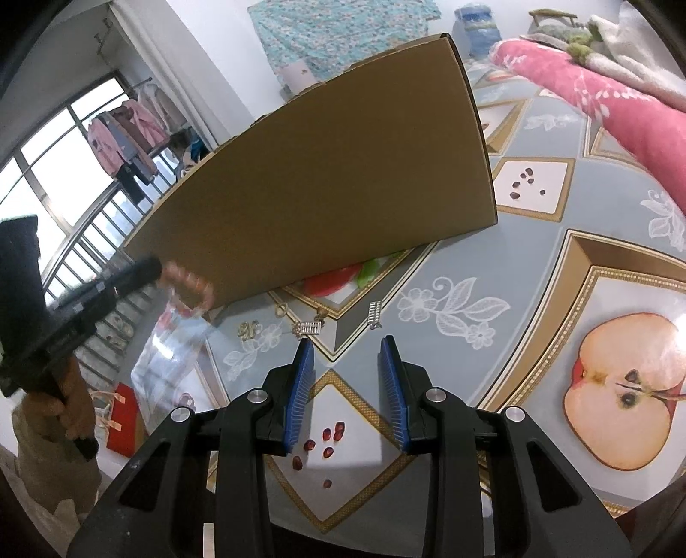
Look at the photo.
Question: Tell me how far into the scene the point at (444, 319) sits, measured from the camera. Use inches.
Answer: Somewhere near 4.9 inches.

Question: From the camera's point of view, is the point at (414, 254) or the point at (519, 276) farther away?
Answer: the point at (414, 254)

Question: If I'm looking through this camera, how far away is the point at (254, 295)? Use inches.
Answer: About 8.7 inches.

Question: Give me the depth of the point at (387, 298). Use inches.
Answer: That's 6.0 inches.

